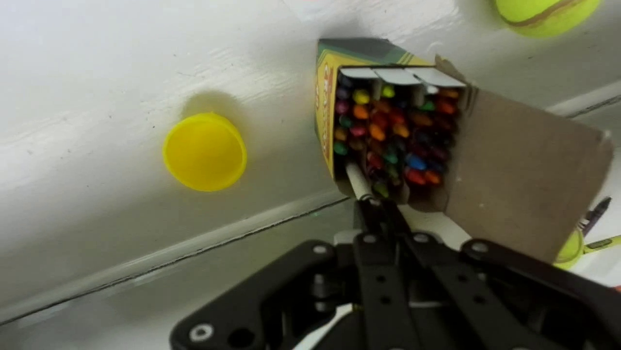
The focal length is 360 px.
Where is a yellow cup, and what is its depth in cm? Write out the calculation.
Pixel: (204, 151)
Opposite edges: (188, 117), (221, 189)
Apparent size = √((221 - 188)² + (189 - 117)²) = 79 px
Real size ≈ 6.0 cm
Distance = focal length × real size / apparent size = 360 × 6.0 / 79 = 27.3 cm
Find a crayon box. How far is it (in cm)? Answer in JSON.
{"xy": [460, 152], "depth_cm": 18.2}
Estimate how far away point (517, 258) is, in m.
0.11
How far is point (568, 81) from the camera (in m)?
0.31
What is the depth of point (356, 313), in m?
0.09
